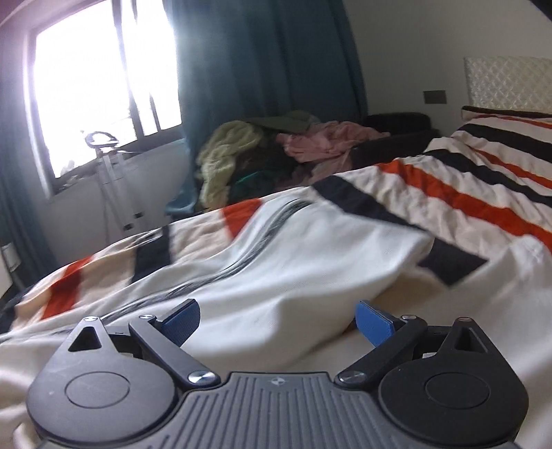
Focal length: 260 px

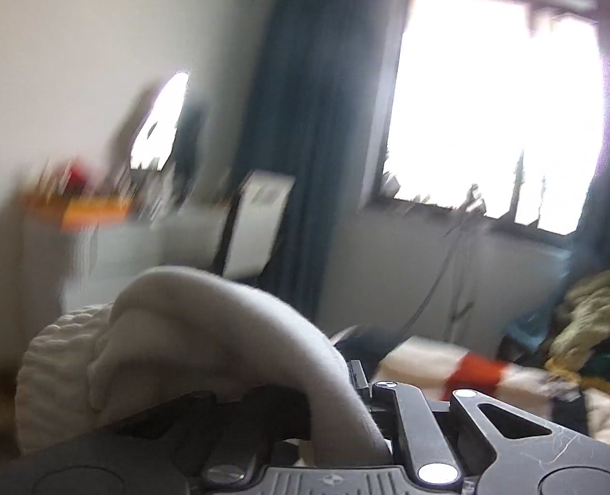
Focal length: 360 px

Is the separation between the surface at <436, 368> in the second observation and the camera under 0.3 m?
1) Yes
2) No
2
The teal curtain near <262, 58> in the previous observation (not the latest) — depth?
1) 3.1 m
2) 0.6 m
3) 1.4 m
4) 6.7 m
3
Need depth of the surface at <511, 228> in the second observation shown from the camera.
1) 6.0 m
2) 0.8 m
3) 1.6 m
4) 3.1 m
3
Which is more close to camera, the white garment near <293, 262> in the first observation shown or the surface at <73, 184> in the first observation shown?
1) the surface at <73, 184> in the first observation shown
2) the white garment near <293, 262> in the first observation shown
2
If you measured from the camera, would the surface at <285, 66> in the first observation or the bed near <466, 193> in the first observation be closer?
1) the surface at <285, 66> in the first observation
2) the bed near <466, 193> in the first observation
2
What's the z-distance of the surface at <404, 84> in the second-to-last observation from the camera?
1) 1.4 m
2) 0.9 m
1
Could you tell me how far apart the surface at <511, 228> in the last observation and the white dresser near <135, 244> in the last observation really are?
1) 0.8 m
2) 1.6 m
2
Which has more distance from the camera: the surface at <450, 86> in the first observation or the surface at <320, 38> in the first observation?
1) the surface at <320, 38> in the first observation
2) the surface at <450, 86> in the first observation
1
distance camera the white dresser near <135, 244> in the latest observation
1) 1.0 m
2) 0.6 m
1
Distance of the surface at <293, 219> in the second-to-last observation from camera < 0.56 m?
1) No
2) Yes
2
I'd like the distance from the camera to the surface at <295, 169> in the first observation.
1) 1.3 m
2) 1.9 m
1
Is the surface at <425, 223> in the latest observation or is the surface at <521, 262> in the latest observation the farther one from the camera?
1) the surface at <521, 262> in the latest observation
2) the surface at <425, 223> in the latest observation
2
